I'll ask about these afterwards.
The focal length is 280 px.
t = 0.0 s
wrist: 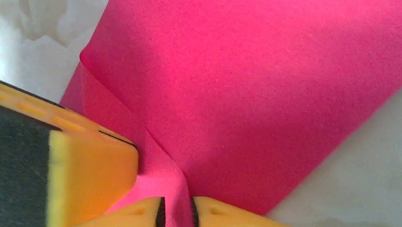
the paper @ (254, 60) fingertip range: 5.5 centimeters
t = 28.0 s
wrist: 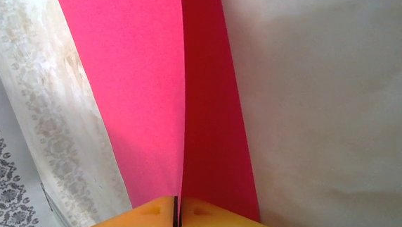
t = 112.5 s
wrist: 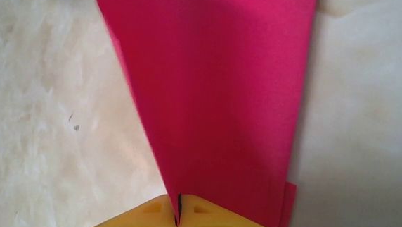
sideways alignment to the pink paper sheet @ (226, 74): Right: 1.7 centimeters
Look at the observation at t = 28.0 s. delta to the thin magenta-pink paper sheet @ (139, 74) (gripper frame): Left: 1.5 centimeters, up: 3.8 centimeters and forward: 2.8 centimeters
